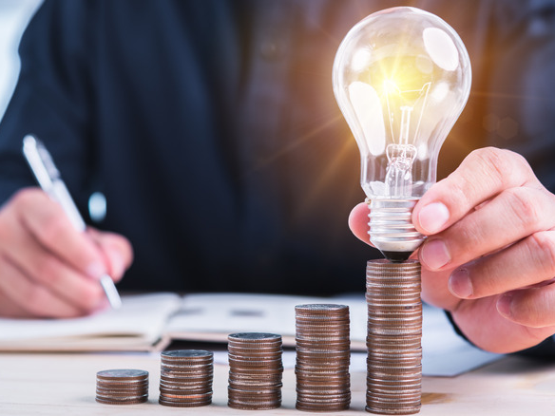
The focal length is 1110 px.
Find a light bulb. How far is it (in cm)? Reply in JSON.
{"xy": [399, 111], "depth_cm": 47.2}
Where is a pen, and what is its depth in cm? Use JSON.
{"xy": [62, 198], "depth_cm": 70.4}
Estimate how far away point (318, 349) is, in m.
0.443
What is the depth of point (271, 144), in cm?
85.4
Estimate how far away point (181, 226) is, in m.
0.904
